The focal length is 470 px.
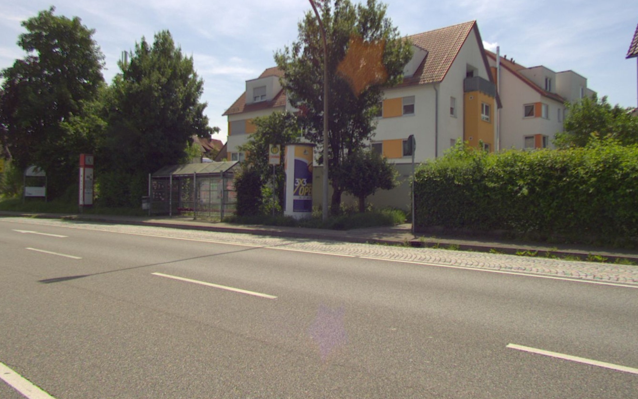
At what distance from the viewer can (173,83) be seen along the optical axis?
26.4m

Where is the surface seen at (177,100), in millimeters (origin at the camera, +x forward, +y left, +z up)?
(25021, 7654, 5188)

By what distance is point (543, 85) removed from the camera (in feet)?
147

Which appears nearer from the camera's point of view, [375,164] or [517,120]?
[375,164]

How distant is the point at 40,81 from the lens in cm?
3341

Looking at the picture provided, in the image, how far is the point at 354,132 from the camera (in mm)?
19122

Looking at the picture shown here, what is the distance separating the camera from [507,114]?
44.9 m

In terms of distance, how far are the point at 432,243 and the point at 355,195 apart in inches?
220

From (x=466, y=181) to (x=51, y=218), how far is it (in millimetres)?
24057

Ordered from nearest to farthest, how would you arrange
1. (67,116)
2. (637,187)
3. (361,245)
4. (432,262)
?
(432,262) → (637,187) → (361,245) → (67,116)

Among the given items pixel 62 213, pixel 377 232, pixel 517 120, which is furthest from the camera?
pixel 517 120

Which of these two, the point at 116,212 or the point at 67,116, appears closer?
the point at 116,212

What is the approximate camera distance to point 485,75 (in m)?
37.3

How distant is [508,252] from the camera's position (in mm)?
11333

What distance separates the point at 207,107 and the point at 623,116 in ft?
65.7

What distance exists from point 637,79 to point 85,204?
98.9 feet

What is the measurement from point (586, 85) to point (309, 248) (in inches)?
1901

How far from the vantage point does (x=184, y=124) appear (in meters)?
26.5

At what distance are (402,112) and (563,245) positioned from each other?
855 inches

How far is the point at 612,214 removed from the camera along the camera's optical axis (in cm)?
1141

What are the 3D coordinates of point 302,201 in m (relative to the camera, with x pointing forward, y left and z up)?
(18.57, 0.66, -0.07)

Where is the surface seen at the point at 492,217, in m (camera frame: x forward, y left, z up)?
(13.26, -4.71, -0.47)

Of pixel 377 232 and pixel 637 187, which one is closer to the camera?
pixel 637 187
